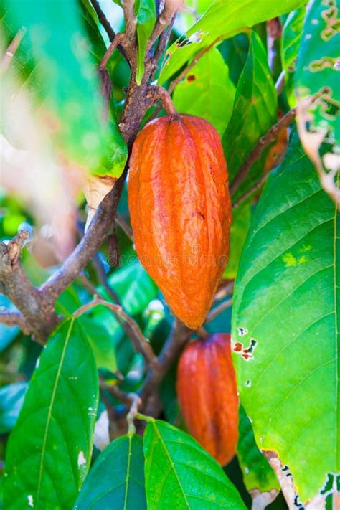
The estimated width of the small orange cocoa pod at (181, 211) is 0.074 m.
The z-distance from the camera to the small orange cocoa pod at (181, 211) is 0.645 m.
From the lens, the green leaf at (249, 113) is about 0.820 m away.
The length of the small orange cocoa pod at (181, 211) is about 0.159 m.
